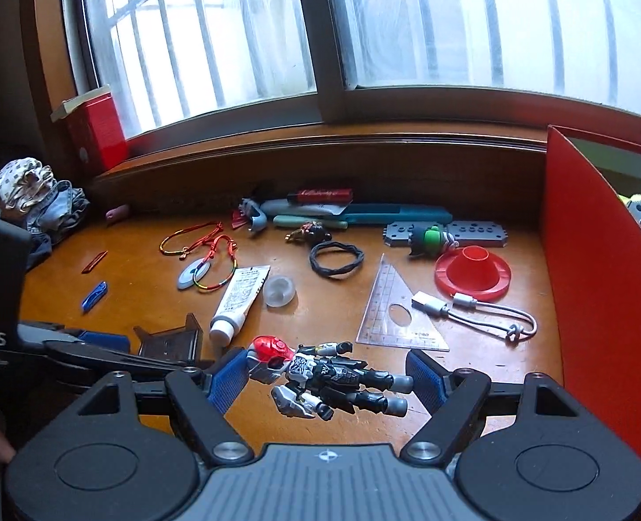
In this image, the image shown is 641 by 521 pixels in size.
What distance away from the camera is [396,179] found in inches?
14.88

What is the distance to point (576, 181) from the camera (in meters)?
0.189

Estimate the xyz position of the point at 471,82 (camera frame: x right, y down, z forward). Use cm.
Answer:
(26.1, -31.7, 47.7)

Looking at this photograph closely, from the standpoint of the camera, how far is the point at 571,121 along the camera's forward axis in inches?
12.85

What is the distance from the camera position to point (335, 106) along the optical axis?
0.458 metres

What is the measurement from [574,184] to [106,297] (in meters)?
0.503

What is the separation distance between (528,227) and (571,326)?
18.6 cm

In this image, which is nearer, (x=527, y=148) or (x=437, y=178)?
(x=527, y=148)

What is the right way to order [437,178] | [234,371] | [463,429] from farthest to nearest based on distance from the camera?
1. [437,178]
2. [234,371]
3. [463,429]

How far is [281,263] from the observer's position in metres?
0.345

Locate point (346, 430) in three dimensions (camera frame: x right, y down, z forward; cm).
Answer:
(1.5, 10.0, 17.6)

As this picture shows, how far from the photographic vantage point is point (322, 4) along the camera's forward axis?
14.49 inches

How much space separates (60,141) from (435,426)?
973 millimetres

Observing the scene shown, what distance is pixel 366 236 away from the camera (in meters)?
0.362

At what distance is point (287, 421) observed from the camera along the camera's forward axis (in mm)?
188

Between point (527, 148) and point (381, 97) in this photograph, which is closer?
point (527, 148)

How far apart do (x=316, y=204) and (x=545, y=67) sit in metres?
0.474
